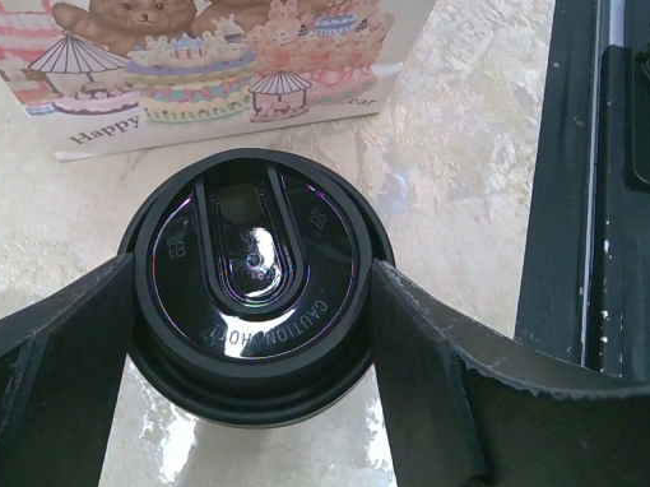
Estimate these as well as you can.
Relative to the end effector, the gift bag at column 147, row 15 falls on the left.
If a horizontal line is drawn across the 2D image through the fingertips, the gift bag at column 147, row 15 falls above it.
